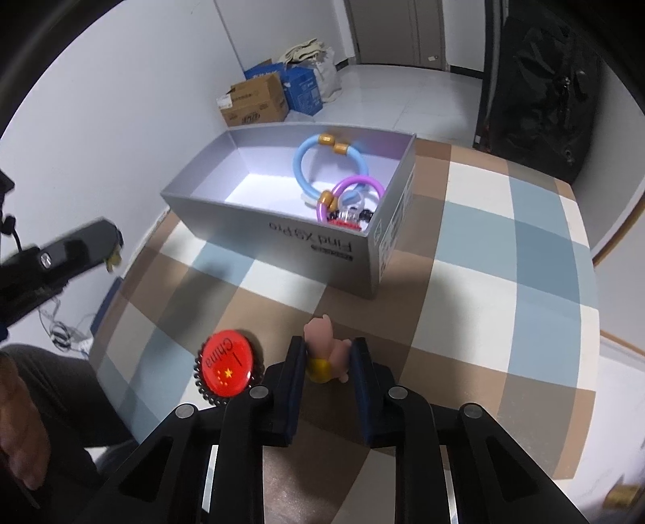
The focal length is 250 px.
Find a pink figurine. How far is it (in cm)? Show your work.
Location: (327, 361)
Opposite edges: (326, 314), (329, 380)
Size in the image = √((329 - 326)² + (380 - 314)²) = 66 px
Real size ≈ 3.3 cm
Depth = focal length × real size / size in the image = 250 × 3.3 / 66 = 12.5 cm
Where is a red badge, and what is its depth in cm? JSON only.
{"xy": [227, 357], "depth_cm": 13.6}
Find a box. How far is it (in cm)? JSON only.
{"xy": [256, 100], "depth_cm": 81.0}
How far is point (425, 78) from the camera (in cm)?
132.3
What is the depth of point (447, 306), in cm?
14.1
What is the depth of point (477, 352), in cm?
12.2
